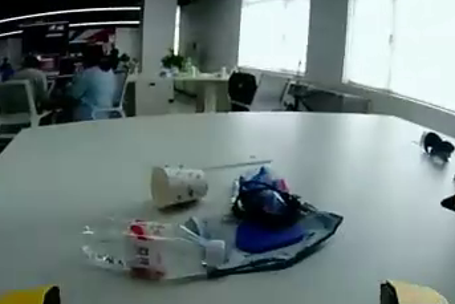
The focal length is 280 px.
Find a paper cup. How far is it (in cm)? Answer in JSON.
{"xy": [175, 185], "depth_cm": 43.8}
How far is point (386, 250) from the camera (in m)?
0.368
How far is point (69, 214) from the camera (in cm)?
42.5
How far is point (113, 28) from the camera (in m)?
5.360
